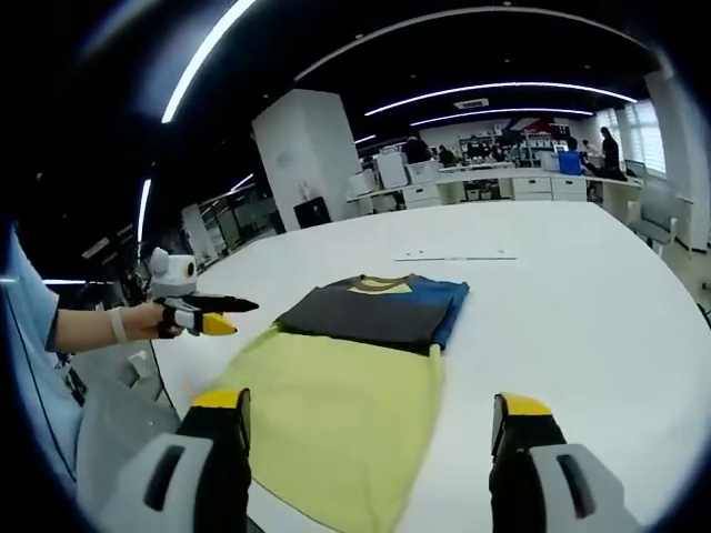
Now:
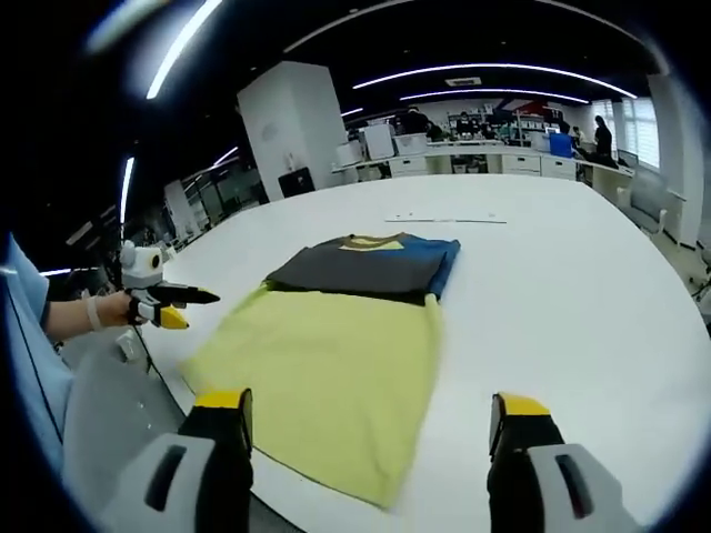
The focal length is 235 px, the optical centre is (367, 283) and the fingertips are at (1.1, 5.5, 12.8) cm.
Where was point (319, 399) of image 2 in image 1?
[322, 445]
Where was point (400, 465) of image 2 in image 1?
[393, 512]
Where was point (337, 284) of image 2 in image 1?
[344, 330]
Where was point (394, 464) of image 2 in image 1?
[387, 512]
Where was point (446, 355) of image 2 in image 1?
[446, 408]
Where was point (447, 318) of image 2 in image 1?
[450, 366]
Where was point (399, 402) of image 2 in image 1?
[397, 453]
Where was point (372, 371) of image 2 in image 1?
[373, 422]
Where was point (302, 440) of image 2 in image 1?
[304, 482]
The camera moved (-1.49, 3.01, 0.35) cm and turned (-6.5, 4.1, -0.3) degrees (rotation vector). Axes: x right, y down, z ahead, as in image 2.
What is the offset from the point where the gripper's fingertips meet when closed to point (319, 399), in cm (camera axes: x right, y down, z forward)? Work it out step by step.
In image 1: (322, 445)
Lens distortion: too large to triangulate
Depth by eye ≈ 20.7 cm
Right of the camera ≈ -4.7 cm
Down from the camera ≈ 11.3 cm
Offset = (right, down, depth) − fingertips = (-4.7, 11.3, 20.7) − (1.1, 5.5, 12.8) = (-5.8, 5.8, 7.9) cm
Would closing now pinch that exact spot? no
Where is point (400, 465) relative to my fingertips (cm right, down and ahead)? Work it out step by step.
In image 1: (393, 512)
Lens distortion: noticeable, but triangulation still works here
Corrected for the turn = (393, 512) rotated by (6.5, -4.1, 0.3) degrees = (373, 464)
Parallax in x = 373 − 400 = -27 px
Pixels from centre = 373 − 367 = 6 px
Depth = (focal length × move right − pixels from centre × move ahead) / parallax = (235 × (-1.49) − 6 × 0.35) / (-27) = (-350.15 − 2.1) / (-27) = -352.25 / (-27) = 13.0 cm
Right of the camera ≈ 2.4 cm
Down from the camera ≈ 13.1 cm
Offset = (right, down, depth) − fingertips = (2.4, 13.1, 13.0) − (1.1, 5.5, 12.8) = (1.3, 7.6, 0.2) cm
Would closing now pinch that exact spot? no
